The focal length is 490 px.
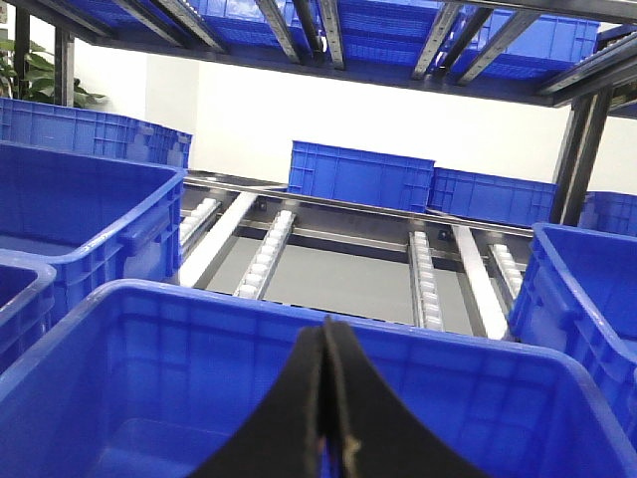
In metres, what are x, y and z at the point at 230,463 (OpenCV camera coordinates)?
(-0.011, 0.031, 0.064)

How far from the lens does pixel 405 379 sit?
455 millimetres

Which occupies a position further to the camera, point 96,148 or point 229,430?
point 96,148

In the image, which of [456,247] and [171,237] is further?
[456,247]

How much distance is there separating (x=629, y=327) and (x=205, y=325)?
0.674m

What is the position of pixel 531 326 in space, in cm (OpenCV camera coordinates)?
(30.1, 13.6, 68.5)

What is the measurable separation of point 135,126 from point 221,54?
62.4cm

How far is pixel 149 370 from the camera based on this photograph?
19.12 inches

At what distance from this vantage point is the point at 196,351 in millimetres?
470

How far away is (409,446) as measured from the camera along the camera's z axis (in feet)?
0.222

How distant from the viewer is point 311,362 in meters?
0.094

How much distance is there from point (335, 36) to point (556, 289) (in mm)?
1239

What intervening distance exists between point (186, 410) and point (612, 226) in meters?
1.779

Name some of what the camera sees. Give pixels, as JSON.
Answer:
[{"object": "roller conveyor shelf", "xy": [338, 258]}]

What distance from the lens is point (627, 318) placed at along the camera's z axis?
30.19 inches

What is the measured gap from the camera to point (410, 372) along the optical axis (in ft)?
1.480

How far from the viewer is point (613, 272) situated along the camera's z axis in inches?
29.29

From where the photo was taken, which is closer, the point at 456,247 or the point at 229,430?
the point at 229,430
